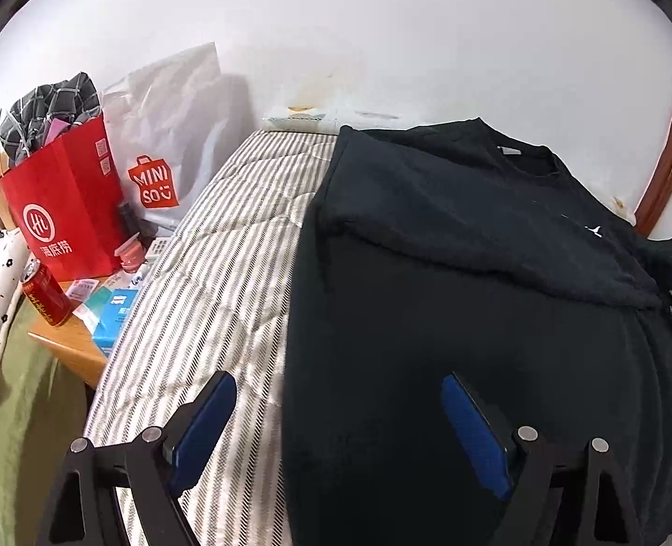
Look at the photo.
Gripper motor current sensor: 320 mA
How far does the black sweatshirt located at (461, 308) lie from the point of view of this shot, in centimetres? 19.6 centimetres
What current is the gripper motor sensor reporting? The gripper motor current sensor reports 320 mA.
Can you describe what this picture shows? A two-fingered gripper is over a dark, partly folded sweatshirt on a striped quilted surface, with a red bag, a white Miniso bag, a red can and a blue box off to the left.
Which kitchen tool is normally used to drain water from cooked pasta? A colander is normally used to drain cooked pasta.
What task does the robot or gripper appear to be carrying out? It seems to be folding a piece of clothing.
